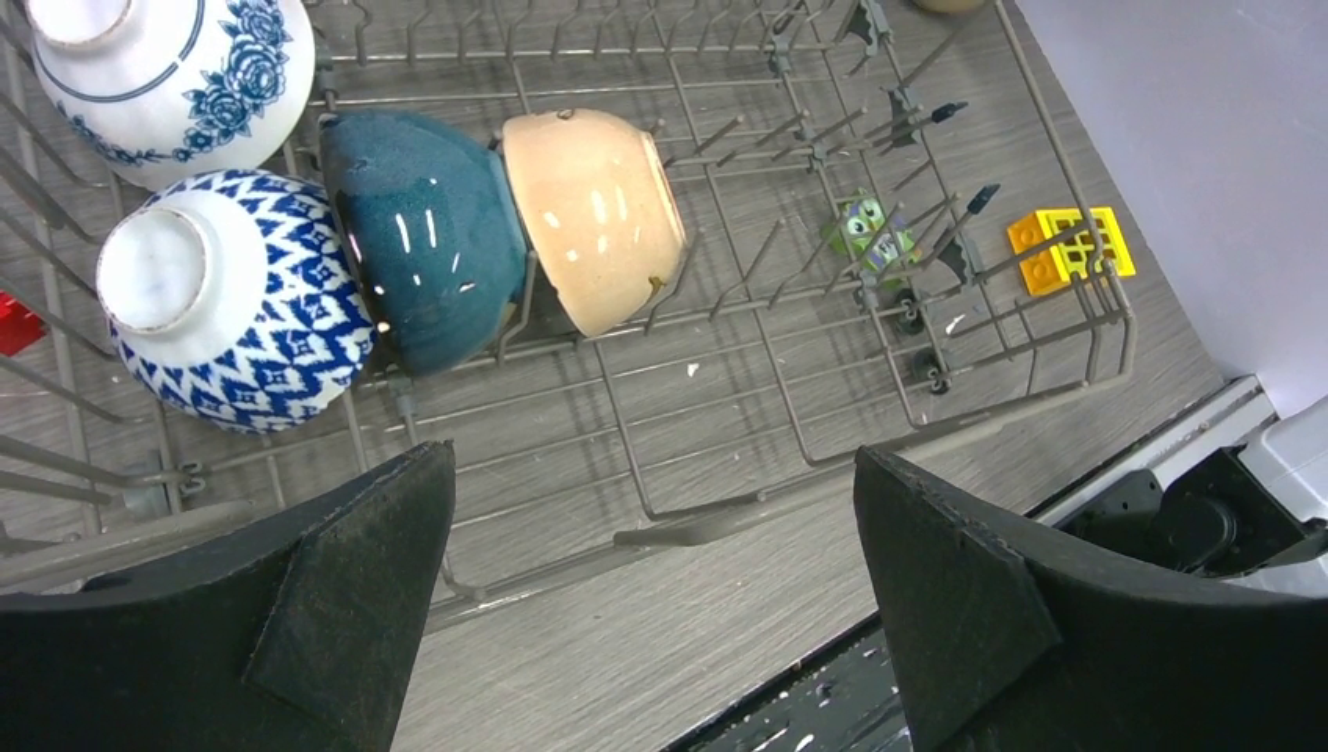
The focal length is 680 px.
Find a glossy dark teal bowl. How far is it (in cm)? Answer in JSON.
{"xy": [412, 179], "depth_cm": 26.6}
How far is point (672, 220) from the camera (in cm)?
32.4
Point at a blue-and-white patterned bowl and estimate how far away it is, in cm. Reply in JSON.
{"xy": [241, 329], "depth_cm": 25.4}
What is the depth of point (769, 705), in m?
0.40
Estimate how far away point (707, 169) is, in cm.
48.0
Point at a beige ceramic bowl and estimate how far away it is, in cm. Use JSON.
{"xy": [592, 195], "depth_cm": 30.5}
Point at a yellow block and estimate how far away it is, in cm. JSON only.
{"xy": [1039, 223], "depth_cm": 55.8}
